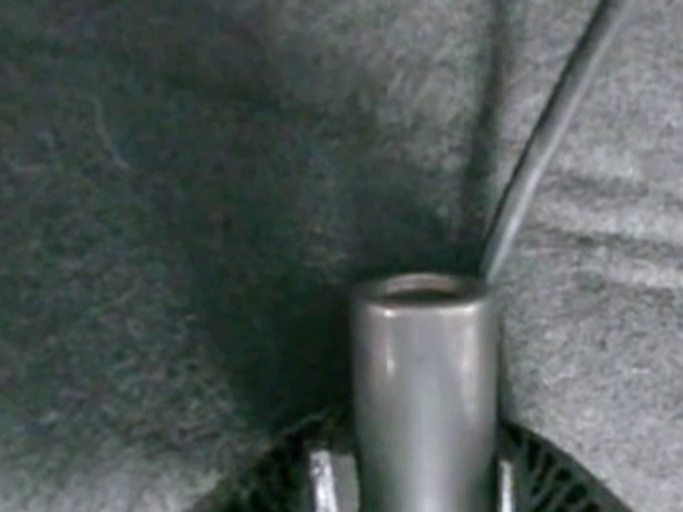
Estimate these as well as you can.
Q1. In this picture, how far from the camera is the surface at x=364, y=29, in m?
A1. 0.122 m

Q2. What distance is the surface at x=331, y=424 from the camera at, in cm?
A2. 12.3 cm

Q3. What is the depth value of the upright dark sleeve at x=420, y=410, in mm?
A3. 108 mm

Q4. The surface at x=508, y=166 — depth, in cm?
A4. 12.5 cm

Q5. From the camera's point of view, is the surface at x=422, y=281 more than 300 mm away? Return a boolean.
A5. false

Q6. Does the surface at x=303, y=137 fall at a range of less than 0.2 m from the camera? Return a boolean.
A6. true

